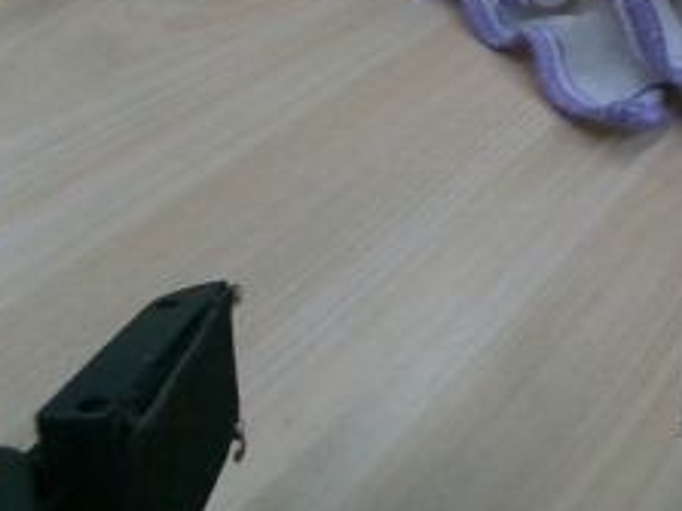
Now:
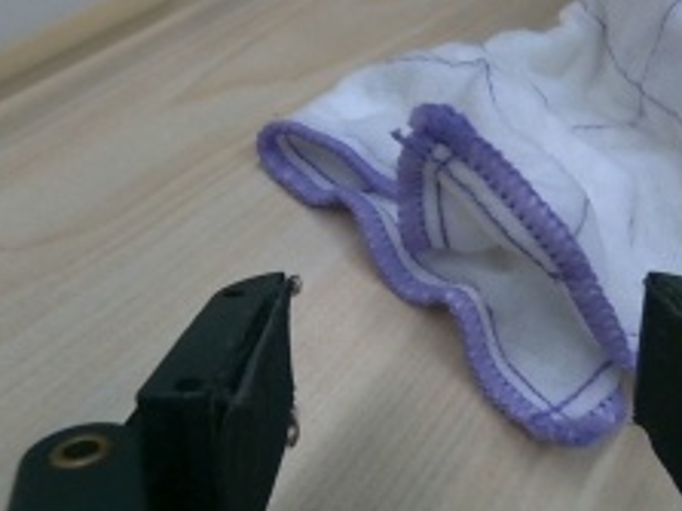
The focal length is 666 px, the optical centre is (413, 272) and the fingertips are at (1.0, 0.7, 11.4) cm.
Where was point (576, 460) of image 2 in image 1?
[627, 148]
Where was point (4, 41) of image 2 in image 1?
out of view
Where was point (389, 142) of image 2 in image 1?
out of view
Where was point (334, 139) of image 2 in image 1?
out of view
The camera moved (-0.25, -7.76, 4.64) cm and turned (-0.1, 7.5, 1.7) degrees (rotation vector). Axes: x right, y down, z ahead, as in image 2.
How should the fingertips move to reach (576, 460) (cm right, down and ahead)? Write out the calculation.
Same point in image 1: (627, 148)
Lens distortion: small
Corrected for the turn = (627, 148) rotated by (0.1, -7.5, -1.7) degrees = (531, 146)
Shift in y = 146 − 460 = -314 px
Pixels from centre = 146 − 272 = -126 px
Depth = (focal length × move down − pixels from centre × move ahead) / shift = (666 × (-7.76) − (-126) × 4.64) / (-314) = (-5168.16 − (-584.64)) / (-314) = -4583.52 / (-314) = 14.6 cm
Right of the camera = (x − centre x) × depth / focal length = (576 − 413) × 14.6 / 666 = 3.6 cm
Down from the camera = (y − centre y) × depth / focal length = (460 − 272) × 14.6 / 666 = 4.1 cm
From the fingertips = (right, down, depth) − fingertips = (3.6, 4.1, 14.6) − (1.0, 0.7, 11.4) = (2.6, 3.4, 3.2) cm
Would the fingertips close on that exact spot? no
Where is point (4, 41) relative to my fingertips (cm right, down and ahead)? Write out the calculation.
Same point in image 1: out of view, so can't triangulate
Estimated depth ≈ 17.4 cm
Right of the camera = (x − centre x) × depth / focal length = (4 − 413) × 17.4 / 666 = -10.7 cm
Down from the camera = (y − centre y) × depth / focal length = (41 − 272) × 17.4 / 666 = -6.0 cm
From the fingertips = (right, down, depth) − fingertips = (-10.7, -6.0, 17.4) − (1.0, 0.7, 11.4) = (-11.7, -6.7, 6.0) cm
Would the fingertips close on that exact spot? no
